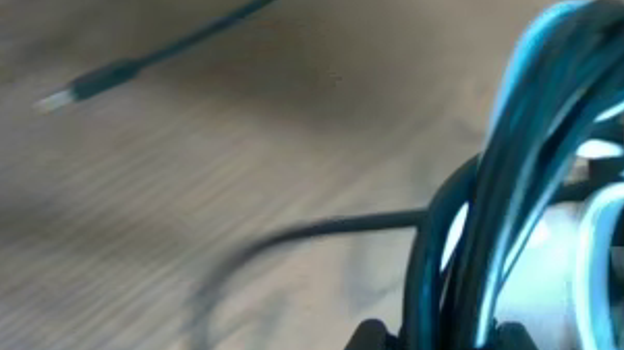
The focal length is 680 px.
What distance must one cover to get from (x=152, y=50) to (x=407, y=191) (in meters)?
0.18

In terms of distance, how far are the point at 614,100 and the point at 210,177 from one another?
26.8cm

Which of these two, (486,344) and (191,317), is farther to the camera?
(191,317)

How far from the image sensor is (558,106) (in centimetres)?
9.4

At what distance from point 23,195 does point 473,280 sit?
0.25 m

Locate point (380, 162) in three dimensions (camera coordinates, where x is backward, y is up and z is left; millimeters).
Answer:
(-430, 8, -45)

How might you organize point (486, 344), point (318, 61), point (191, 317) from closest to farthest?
point (486, 344), point (191, 317), point (318, 61)

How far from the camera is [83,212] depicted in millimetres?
305

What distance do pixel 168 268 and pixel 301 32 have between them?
0.560ft

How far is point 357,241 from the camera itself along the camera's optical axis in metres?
0.40

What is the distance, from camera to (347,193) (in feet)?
1.32

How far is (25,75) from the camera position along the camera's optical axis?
0.31 metres

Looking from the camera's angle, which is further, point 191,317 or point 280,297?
point 280,297

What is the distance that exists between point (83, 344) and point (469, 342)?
0.24 metres

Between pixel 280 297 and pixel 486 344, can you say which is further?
pixel 280 297

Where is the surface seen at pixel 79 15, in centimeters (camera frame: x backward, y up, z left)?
(-33.0, 7.4, 10.4)

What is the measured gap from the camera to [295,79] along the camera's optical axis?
404 mm

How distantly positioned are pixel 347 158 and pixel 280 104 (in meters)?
0.05

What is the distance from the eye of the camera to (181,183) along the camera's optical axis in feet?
1.11

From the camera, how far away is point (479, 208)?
0.09 m

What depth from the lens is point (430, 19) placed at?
0.51 meters

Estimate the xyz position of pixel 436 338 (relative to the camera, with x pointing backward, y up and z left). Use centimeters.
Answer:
(-8.3, -2.0, -1.6)

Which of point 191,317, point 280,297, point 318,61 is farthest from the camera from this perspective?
point 318,61
